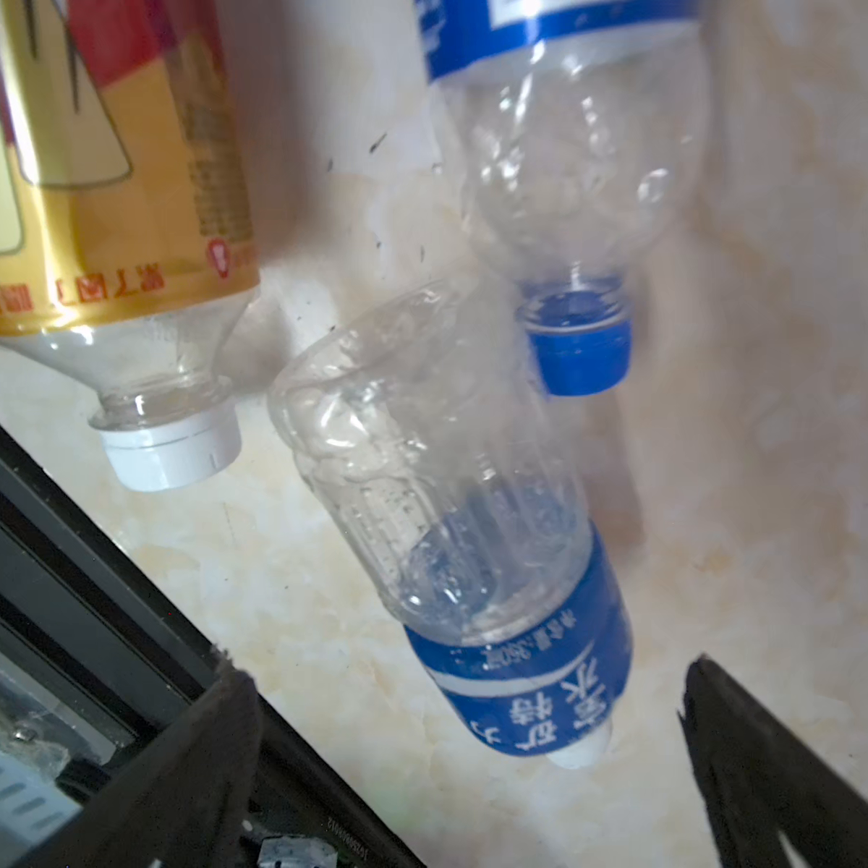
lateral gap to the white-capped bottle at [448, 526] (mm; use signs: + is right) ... -3
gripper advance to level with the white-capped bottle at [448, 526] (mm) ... 26
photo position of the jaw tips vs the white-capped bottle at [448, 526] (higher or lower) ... lower
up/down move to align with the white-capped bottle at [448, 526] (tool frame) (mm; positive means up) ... 16
